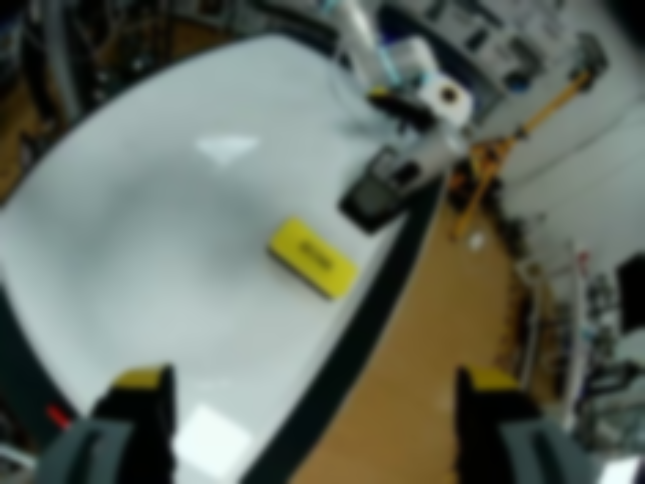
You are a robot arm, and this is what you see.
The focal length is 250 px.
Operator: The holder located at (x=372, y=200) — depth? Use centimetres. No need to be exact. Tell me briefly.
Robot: About 33 cm.
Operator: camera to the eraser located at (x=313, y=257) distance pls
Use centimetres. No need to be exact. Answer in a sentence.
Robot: That's 30 cm.
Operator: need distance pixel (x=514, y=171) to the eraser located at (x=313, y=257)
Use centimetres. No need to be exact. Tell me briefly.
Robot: About 255 cm apart.
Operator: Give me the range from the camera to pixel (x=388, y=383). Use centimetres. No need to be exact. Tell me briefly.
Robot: Close to 110 cm.
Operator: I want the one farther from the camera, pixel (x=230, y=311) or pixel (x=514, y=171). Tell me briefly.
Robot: Pixel (x=514, y=171), I'd say.
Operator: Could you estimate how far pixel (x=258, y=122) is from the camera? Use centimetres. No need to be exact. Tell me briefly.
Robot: 39 cm, roughly.
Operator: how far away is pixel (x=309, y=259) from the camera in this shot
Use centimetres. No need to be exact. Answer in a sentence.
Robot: I'd say 30 cm.
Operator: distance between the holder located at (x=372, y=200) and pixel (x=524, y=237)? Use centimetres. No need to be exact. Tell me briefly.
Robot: Just about 290 cm.
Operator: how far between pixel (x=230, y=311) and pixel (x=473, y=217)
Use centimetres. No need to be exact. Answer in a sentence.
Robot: They're about 219 cm apart.
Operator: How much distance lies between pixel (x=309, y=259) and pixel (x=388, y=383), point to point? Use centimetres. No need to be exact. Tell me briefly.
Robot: ~112 cm
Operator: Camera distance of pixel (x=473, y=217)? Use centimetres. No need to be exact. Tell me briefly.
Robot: 190 cm or so.
